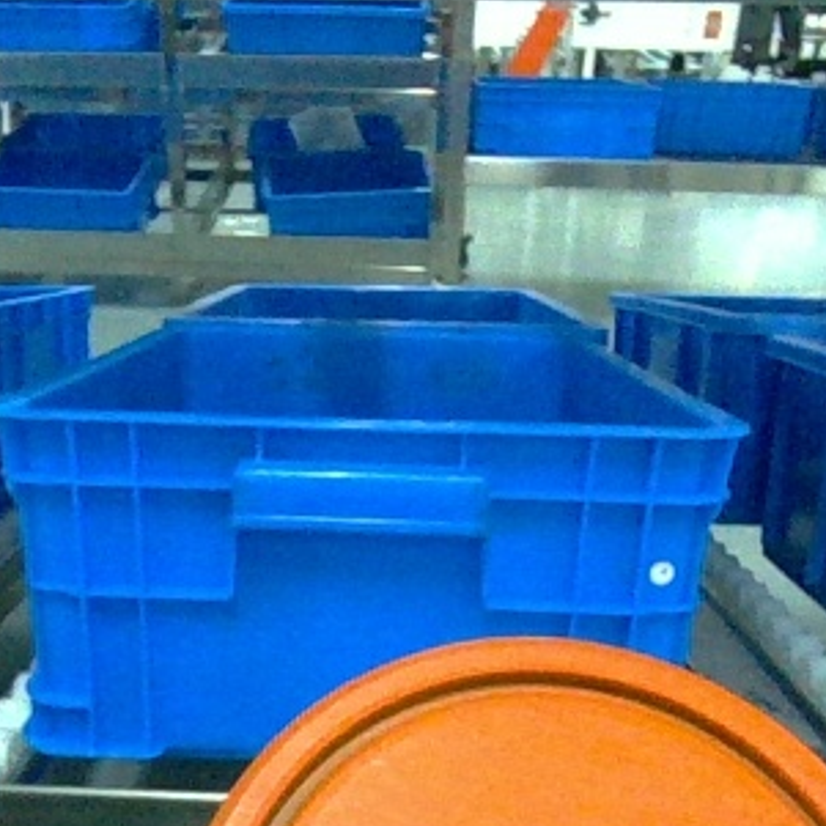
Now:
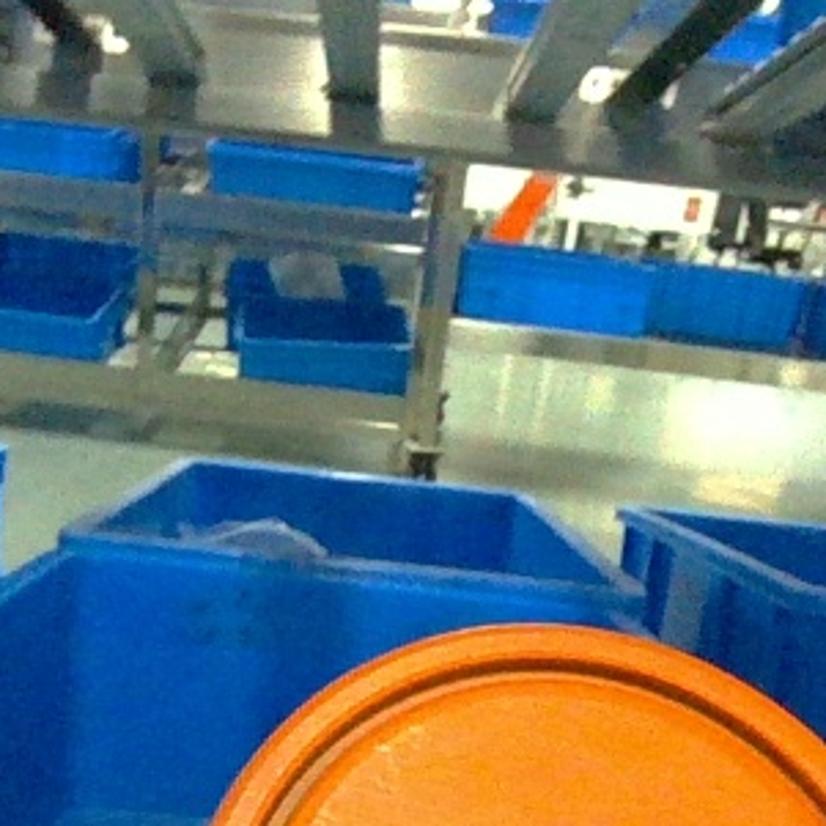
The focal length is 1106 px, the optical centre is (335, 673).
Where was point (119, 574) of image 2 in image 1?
[212, 344]
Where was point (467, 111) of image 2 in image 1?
out of view
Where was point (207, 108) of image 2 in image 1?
out of view
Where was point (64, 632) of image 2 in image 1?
[176, 389]
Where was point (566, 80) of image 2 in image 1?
out of view
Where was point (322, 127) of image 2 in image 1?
out of view
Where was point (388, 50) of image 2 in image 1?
out of view
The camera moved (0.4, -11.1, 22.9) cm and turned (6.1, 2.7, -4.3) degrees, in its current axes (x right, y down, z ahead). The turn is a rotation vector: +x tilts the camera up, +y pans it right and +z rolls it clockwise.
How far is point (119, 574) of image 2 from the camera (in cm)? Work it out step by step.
Match in image 1: (212, 344)
Lens distortion: small
With the camera's turn undone = (212, 344) rotated by (-6.1, -2.7, 4.3) degrees = (183, 457)
Disparity in y = 457 - 574 = -117 px
Pixels from centre = 457 - 673 = -216 px
Depth = (focal length * move down - pixels from centre * move ahead) / disparity = (1106 * (-11.1) - (-216) * 22.9) / (-117) = (-12276.6 - (-4946.4)) / (-117) = -7330.2 / (-117) = 62.7 cm
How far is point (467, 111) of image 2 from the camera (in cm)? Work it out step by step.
Match in image 1: out of view, so can't triangulate
Depth ≈ 90.1 cm
